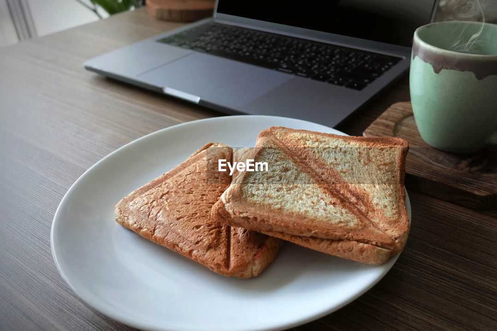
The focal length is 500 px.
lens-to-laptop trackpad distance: 49.6 centimetres.
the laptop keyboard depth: 54.5 centimetres.
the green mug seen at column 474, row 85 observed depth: 34.0 centimetres.
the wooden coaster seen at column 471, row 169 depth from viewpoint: 36.2 centimetres.
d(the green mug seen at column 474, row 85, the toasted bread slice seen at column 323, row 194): 13.0 centimetres.
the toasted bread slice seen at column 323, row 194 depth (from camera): 31.2 centimetres.
